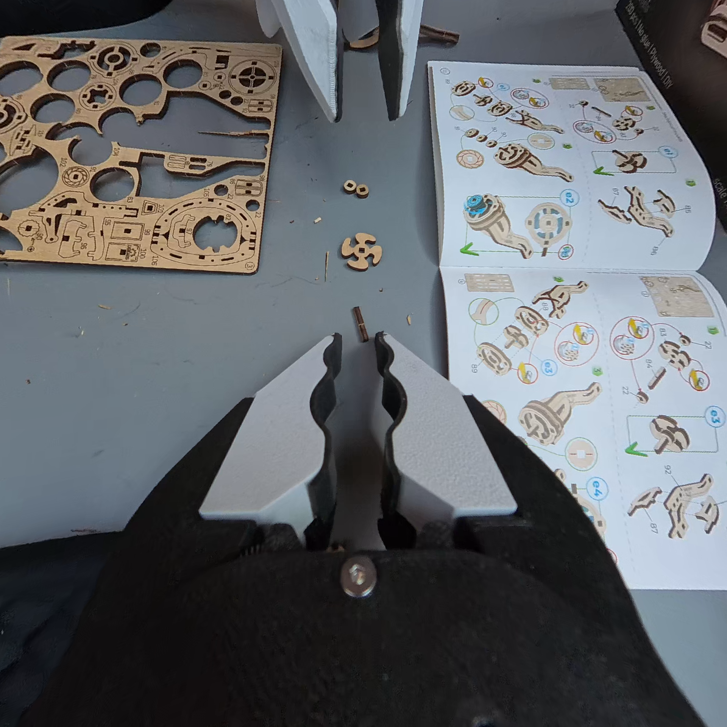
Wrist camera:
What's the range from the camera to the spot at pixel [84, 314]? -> 15.7 centimeters.
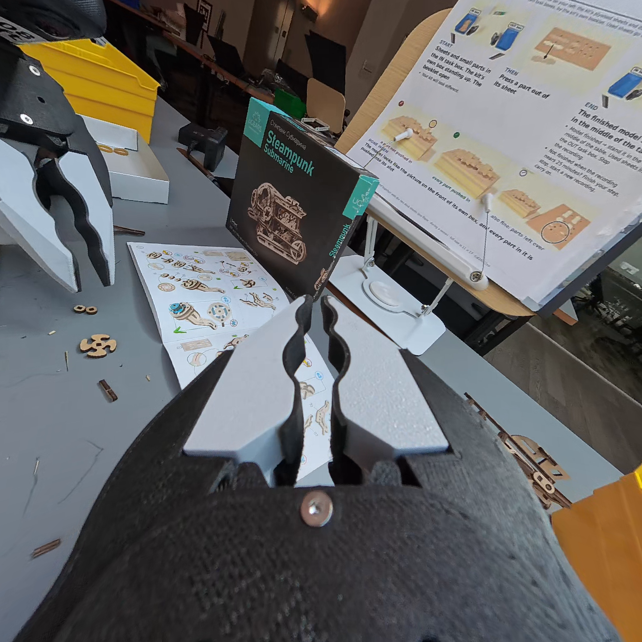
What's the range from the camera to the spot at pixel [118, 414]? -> 18.5 centimeters.
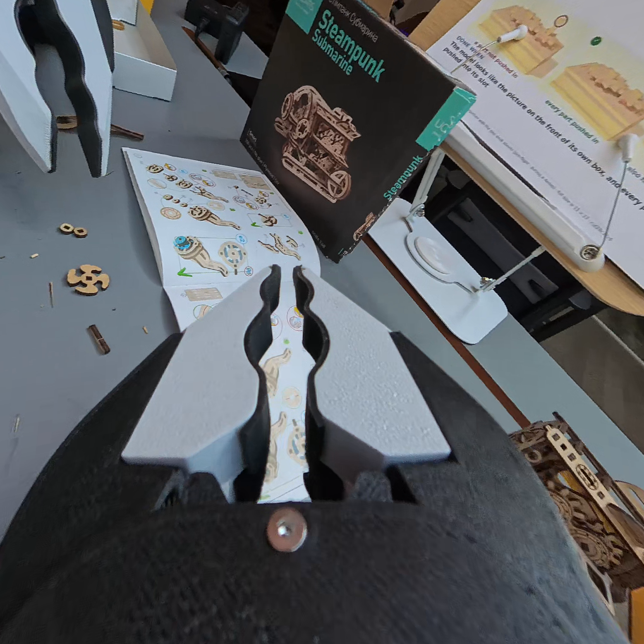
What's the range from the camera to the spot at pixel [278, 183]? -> 34.9 centimeters.
